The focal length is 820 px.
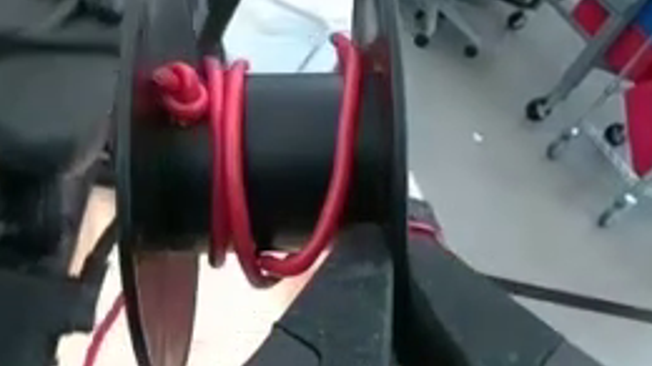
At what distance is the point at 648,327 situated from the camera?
9.311 feet

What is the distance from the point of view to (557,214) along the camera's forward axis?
3154 mm

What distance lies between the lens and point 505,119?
359.9 centimetres

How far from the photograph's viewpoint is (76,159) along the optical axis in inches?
10.69

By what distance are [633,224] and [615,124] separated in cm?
49.7

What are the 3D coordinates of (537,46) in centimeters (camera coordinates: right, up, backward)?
(123.2, 79.9, -469.4)

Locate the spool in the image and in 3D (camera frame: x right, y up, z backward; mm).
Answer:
(244, 171), at (-13, 2, -126)

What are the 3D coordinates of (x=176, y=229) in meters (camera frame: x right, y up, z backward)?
(-0.023, -0.007, -0.128)

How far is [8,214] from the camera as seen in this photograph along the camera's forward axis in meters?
0.299

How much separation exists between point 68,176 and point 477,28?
4.277 meters

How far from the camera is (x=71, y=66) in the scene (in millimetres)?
273

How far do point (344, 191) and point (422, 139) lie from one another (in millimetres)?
2968

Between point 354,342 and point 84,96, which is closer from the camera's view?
point 354,342

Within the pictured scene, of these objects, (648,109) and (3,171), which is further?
(648,109)

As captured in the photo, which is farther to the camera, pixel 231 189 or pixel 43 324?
pixel 43 324

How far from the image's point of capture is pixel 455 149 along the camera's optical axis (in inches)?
123.63

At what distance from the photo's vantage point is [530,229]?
294.9cm
